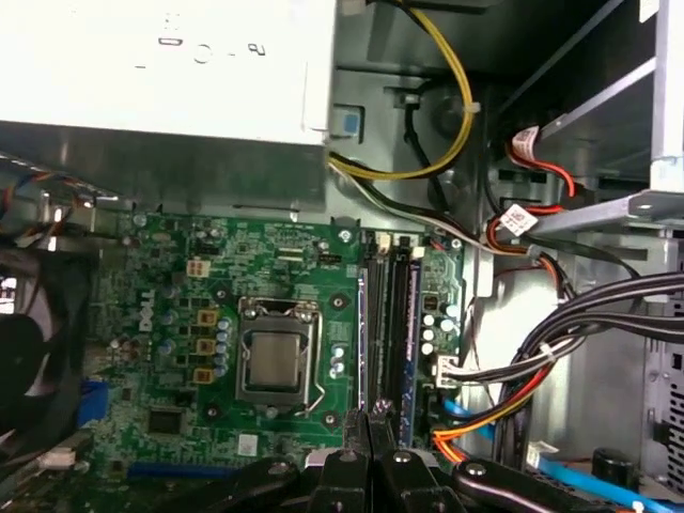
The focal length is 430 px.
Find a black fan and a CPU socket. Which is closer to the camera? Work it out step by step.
Black fan: at (44, 333), depth ≈ 19.9 cm
CPU socket: at (279, 330), depth ≈ 26.6 cm
Comparison: 19.9 < 26.6
Closer to the camera: black fan
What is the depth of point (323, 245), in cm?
26.6
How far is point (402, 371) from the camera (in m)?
0.262
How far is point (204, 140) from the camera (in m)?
0.138
